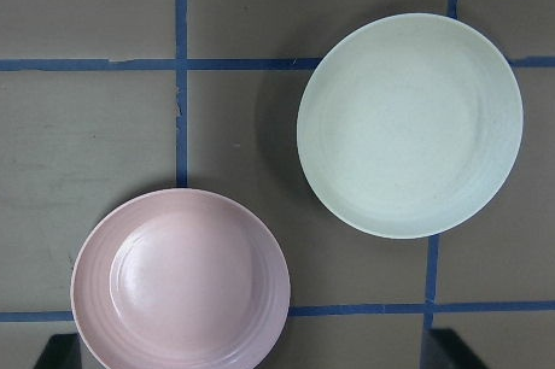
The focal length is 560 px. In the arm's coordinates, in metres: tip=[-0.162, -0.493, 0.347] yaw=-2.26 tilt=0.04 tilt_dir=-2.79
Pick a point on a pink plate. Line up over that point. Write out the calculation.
Pink plate: pixel (181, 285)
Going straight down, the gripper lands at: (206, 153)
Error right in the image ≈ -0.027 m
Error up in the image ≈ -0.128 m
Image right, in the arm's axes = (cos(yaw), sin(yaw)) = (cos(-2.26), sin(-2.26)) = (-0.636, -0.772)
Image up, in the arm's axes = (-sin(yaw), cos(yaw)) = (0.772, -0.636)
Move = error right × image right + error up × image up = -0.027 × (-0.636, -0.772) + (-0.128) × (0.772, -0.636) = (-0.082, 0.102) m
Goal = tip + move = (-0.162, -0.493) + (-0.082, 0.102) = (-0.244, -0.391) m
Length of the move = √((-0.082)² + 0.102²) = 0.131 m
Lined up already (within 0.02 m)? 0.131 ≥ 0.02, so no
